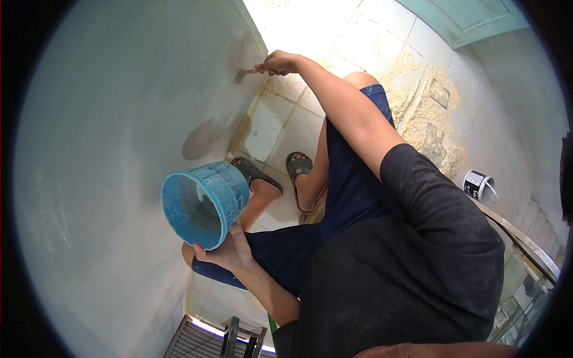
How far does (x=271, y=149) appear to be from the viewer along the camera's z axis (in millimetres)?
806

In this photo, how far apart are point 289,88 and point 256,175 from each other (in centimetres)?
40.4

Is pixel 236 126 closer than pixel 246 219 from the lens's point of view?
No

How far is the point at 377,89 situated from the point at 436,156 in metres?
0.678

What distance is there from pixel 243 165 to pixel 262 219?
299 mm

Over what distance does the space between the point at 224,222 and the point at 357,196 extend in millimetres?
286

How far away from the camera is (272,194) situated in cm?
76.7

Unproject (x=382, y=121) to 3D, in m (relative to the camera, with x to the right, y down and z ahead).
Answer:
(0.151, -0.098, 0.276)

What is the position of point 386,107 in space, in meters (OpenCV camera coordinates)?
(0.206, -0.162, 0.352)

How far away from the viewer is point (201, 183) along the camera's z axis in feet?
0.820

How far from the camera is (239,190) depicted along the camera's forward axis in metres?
0.334

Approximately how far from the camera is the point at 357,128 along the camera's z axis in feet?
0.985

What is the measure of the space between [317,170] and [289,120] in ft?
1.015

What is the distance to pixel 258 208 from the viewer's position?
65.1 centimetres

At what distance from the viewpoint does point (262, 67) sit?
452 millimetres

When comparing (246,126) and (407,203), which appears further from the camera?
(246,126)

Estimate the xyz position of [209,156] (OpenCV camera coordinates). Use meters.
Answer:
(-0.315, -0.086, 0.633)

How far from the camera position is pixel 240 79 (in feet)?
1.602

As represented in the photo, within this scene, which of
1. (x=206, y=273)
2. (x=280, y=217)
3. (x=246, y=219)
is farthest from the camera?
(x=280, y=217)

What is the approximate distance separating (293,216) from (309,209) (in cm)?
24.0

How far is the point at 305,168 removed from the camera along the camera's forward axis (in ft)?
2.446

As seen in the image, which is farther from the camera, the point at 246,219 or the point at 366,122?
the point at 246,219

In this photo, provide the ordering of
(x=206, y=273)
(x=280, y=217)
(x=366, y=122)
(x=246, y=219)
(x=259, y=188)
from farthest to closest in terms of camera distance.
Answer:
1. (x=280, y=217)
2. (x=259, y=188)
3. (x=246, y=219)
4. (x=206, y=273)
5. (x=366, y=122)
